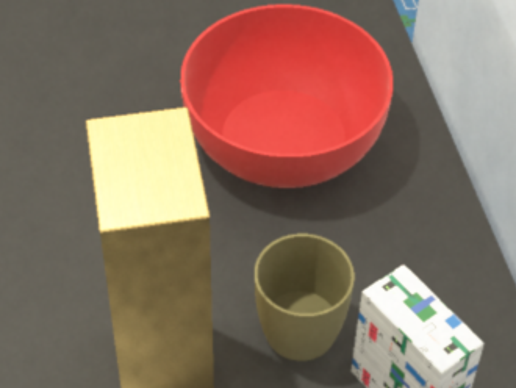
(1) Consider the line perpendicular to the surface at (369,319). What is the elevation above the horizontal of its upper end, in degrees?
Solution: 0°
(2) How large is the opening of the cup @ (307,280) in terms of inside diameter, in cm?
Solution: 6 cm
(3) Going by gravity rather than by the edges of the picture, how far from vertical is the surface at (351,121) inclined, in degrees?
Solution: 48°
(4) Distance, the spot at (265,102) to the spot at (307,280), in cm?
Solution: 17 cm
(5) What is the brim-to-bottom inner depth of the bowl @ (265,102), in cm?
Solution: 6 cm
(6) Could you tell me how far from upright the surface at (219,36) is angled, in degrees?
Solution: 4°
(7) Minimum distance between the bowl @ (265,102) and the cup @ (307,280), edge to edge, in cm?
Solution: 6 cm
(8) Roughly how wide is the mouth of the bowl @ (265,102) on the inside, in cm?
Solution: 14 cm
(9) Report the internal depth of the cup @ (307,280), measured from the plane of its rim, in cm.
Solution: 5 cm
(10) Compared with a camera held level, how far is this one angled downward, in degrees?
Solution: 51°
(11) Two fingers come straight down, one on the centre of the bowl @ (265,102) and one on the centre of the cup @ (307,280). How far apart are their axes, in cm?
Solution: 16 cm
